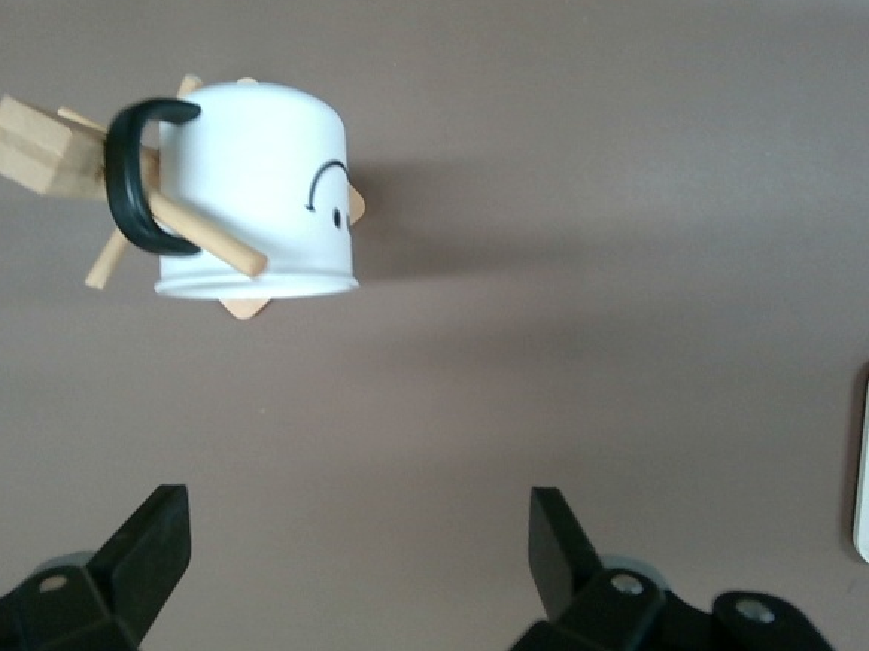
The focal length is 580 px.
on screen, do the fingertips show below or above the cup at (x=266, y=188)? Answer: Below.
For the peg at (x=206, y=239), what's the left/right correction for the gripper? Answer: Left by 60 mm.
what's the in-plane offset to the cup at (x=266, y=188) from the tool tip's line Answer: Left by 47 mm, up by 103 mm.
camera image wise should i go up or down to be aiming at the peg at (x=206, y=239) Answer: Up.
